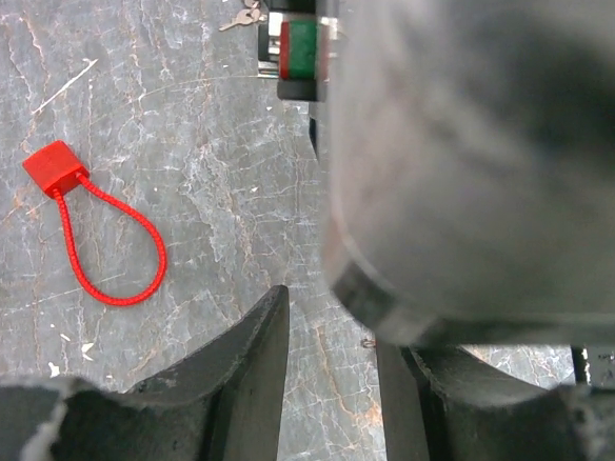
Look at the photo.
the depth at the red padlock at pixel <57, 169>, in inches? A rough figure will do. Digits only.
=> 14
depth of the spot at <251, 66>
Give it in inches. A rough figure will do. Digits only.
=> 15
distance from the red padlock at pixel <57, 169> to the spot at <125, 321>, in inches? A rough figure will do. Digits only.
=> 5
